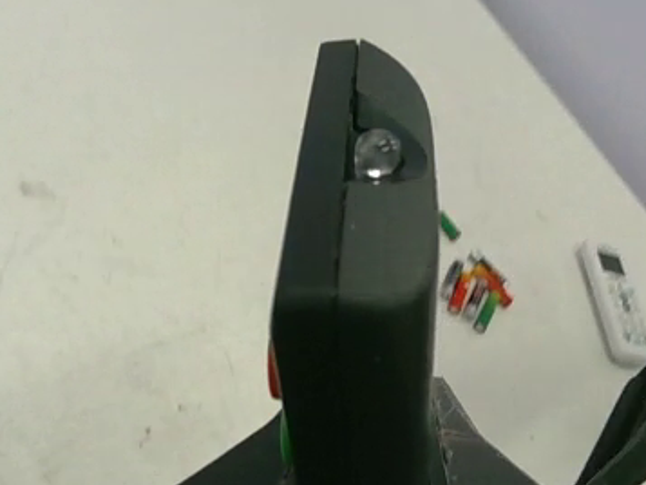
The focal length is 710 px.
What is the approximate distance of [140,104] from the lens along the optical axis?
546mm

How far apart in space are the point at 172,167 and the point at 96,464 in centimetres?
22.2

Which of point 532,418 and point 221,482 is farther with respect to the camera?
point 532,418

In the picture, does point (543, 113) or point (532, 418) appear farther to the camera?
point (543, 113)

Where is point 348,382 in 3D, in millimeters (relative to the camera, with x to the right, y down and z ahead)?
(2, 13, 68)

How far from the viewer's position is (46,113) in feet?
1.656

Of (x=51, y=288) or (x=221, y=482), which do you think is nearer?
(x=221, y=482)

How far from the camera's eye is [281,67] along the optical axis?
0.644 m

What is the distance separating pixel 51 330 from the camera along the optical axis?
16.28 inches

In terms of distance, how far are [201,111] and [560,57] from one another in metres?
0.506

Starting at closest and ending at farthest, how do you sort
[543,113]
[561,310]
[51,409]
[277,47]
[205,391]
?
[51,409]
[205,391]
[561,310]
[277,47]
[543,113]

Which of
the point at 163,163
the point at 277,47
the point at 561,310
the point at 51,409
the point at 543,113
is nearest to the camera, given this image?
the point at 51,409

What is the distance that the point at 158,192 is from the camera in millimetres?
503

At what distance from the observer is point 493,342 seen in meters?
0.552

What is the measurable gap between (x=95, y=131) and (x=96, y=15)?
0.121 m

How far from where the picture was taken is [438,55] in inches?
30.51

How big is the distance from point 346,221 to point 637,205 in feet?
2.596

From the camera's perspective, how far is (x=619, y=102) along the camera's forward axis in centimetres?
82.2

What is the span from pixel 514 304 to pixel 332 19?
1.111 feet

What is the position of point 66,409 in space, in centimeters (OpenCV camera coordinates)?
(-13.6, 9.0, 39.0)

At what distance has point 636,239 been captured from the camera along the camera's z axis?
2.418 feet

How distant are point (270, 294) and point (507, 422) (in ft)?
0.651

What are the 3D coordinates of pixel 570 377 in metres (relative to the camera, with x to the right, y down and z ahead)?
(0.206, 0.111, 0.565)
